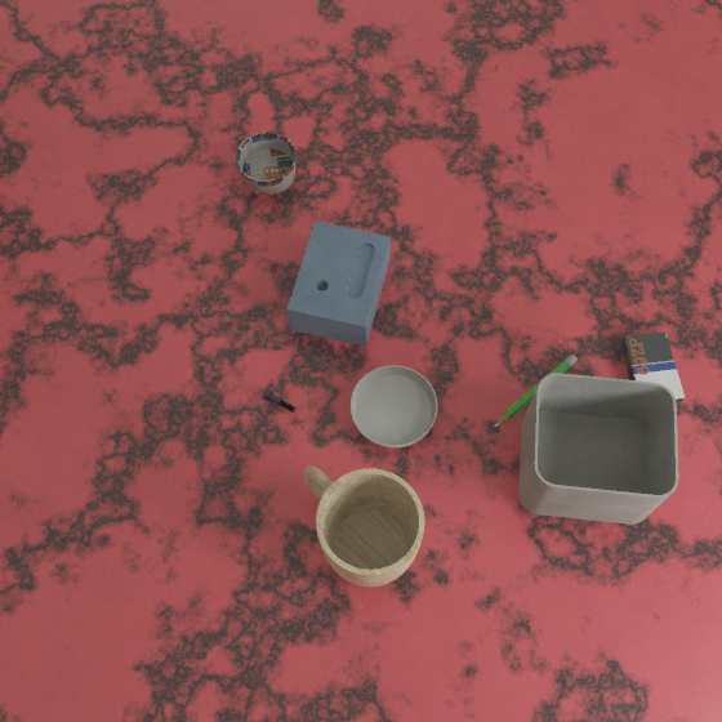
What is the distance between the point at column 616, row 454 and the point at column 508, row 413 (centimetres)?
10.4 cm
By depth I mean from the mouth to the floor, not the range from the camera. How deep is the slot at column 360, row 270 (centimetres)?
0.4 cm
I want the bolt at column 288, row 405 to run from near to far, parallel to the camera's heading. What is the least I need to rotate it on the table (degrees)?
58°
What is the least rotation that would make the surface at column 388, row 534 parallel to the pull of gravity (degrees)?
90°
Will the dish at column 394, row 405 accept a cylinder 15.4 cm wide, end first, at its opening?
no
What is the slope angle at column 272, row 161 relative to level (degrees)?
0°
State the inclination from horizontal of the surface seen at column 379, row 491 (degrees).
86°
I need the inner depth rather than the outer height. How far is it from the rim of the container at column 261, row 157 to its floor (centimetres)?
2.4 cm
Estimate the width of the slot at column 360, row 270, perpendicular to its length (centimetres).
1.6 cm
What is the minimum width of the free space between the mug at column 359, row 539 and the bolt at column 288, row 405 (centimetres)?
8.0 cm
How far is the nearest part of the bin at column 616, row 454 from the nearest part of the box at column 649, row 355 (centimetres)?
1.0 cm
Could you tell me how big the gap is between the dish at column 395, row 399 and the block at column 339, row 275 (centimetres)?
3.1 cm
